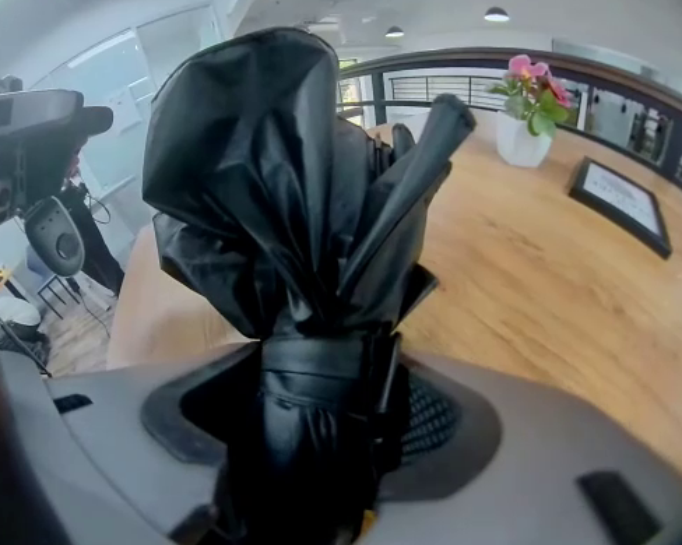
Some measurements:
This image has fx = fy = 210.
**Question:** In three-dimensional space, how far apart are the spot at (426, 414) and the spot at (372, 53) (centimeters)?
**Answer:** A string stretched from the spot at (426, 414) to the spot at (372, 53) would measure 690.5 centimeters.

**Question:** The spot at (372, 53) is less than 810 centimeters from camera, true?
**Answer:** Yes

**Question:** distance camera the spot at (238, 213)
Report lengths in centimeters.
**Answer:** From the viewpoint of this photo, the spot at (238, 213) is 7.0 centimeters away.

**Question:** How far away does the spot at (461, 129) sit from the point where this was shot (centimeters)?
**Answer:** The spot at (461, 129) has a depth from the camera of 5.4 centimeters.

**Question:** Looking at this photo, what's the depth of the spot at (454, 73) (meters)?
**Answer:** Seen from the camera, the spot at (454, 73) lies at a depth of 3.499 meters.

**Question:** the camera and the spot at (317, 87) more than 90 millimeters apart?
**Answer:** No

